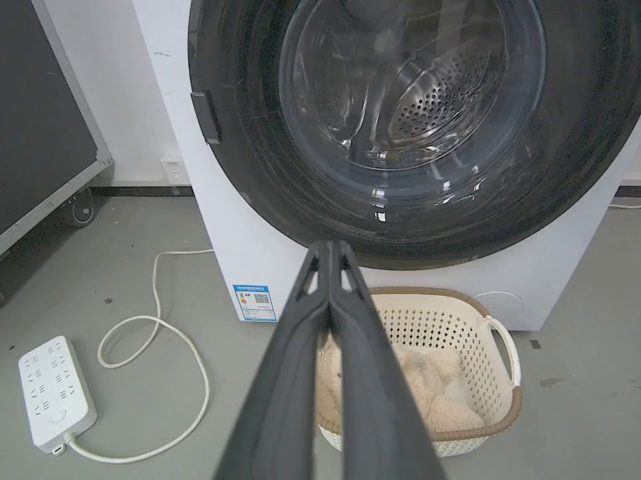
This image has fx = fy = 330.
The black wheeled case at [1, 134] and the door at [235, 187] are 772 millimetres apart.
The point at [81, 237] and the point at [65, 139] are 309 millimetres apart.
The point at [224, 169] and the point at [511, 77] are 384 millimetres apart.
The point at [92, 395] and the point at [603, 344] are 1019 millimetres apart.
In this image, the depth of the door at [235, 187] is roughly 461 millimetres.
From the lens, the black wheeled case at [1, 134] is about 801 millimetres away.
